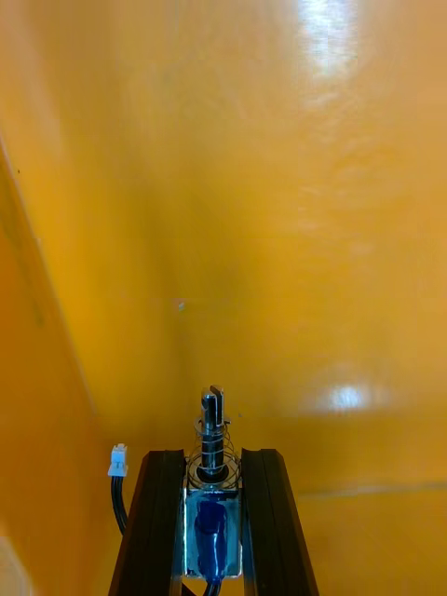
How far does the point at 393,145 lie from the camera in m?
0.13

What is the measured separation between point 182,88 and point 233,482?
0.13 meters

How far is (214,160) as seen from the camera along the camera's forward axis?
0.14m

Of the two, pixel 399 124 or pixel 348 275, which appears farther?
pixel 348 275

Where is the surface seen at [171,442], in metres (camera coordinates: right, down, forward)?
(-0.022, 0.078, 0.186)

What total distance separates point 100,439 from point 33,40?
0.17 m

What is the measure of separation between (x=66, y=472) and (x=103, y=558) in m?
0.05

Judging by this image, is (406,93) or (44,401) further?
(44,401)

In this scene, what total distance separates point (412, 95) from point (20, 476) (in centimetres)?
19.3

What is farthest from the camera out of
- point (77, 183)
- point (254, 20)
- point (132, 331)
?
point (132, 331)

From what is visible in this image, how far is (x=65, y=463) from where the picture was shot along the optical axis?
15.7 cm

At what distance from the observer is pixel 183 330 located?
0.534 ft

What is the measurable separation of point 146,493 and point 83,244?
10.2 centimetres

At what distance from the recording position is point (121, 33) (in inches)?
4.89

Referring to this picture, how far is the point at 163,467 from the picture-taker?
0.307ft

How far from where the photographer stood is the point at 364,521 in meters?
0.17

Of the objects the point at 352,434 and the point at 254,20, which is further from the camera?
the point at 352,434

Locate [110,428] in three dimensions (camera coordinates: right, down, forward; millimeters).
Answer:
(-53, 71, 186)

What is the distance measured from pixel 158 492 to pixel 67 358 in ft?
0.33

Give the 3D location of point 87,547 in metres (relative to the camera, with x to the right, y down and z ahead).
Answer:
(-0.057, 0.115, 0.161)

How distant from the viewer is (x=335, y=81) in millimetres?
125

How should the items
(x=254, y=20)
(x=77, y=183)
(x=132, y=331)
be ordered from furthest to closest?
(x=132, y=331) > (x=77, y=183) > (x=254, y=20)

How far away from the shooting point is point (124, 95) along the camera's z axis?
13.1cm
